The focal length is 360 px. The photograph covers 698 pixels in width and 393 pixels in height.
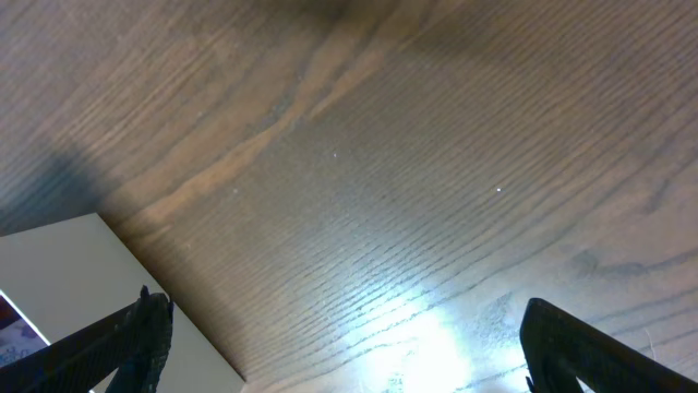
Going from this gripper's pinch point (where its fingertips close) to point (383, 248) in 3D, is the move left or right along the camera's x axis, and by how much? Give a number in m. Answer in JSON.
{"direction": "right", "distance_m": 0.027}

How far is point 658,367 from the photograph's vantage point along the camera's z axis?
6.1 centimetres

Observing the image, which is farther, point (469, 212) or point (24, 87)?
point (24, 87)

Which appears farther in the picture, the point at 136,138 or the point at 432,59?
the point at 136,138

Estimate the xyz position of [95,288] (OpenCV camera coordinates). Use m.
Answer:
(-0.169, 0.064, 0.237)

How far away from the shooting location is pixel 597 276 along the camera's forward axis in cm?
23.7

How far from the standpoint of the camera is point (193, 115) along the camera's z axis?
0.260m

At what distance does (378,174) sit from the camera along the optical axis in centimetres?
24.7

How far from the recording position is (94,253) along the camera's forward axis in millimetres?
253

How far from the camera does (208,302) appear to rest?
0.936 ft

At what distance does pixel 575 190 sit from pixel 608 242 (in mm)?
42

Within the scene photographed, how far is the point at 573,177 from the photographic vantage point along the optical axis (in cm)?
22.9

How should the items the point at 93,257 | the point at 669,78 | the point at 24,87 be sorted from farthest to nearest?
the point at 24,87
the point at 93,257
the point at 669,78

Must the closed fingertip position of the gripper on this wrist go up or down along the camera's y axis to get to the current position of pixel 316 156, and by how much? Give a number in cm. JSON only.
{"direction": "up", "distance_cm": 6.2}

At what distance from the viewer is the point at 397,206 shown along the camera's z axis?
0.817 ft

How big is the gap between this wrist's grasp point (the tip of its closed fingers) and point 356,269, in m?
0.168

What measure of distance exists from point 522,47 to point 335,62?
11.9 centimetres

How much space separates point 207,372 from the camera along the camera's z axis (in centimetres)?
27.4

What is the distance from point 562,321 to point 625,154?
0.653ft

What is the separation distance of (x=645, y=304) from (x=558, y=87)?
0.513ft

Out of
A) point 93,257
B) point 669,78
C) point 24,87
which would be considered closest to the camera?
point 669,78

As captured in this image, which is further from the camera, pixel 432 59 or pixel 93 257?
pixel 93 257

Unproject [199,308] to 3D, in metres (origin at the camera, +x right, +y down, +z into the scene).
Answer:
(-0.120, 0.093, 0.288)

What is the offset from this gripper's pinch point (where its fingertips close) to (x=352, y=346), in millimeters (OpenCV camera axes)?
(6, 82, 178)

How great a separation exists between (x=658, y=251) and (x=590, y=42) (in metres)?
0.142

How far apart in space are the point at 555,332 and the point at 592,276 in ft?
0.651

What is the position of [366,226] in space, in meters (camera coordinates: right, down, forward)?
(0.015, 0.023, 0.255)
